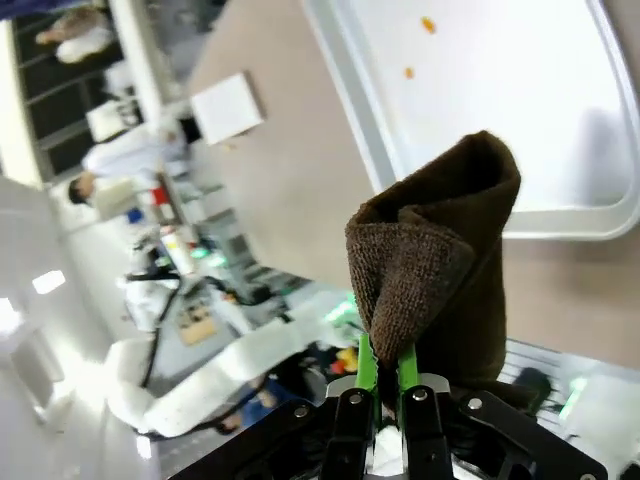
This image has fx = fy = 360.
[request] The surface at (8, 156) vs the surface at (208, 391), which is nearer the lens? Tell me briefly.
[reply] the surface at (208, 391)
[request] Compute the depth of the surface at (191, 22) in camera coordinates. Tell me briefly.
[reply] Roughly 183.2 centimeters.
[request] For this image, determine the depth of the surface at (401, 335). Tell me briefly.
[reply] 11.8 centimeters from the camera.
